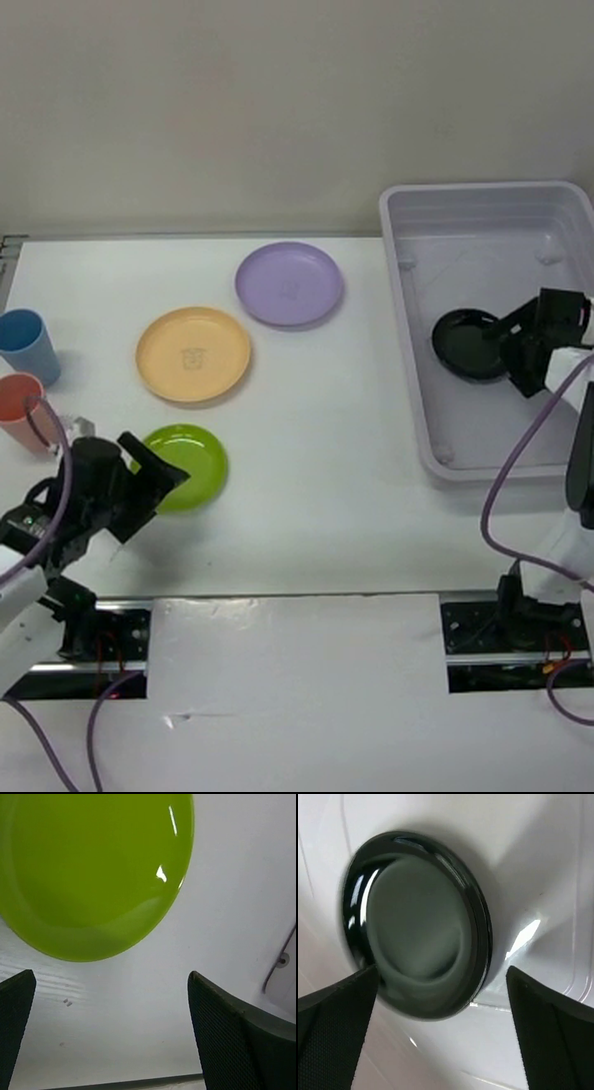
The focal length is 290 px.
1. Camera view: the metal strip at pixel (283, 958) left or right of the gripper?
Right.
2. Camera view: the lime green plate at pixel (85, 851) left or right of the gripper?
Left.
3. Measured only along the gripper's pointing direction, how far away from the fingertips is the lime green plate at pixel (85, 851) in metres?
I'd say 0.078 m.
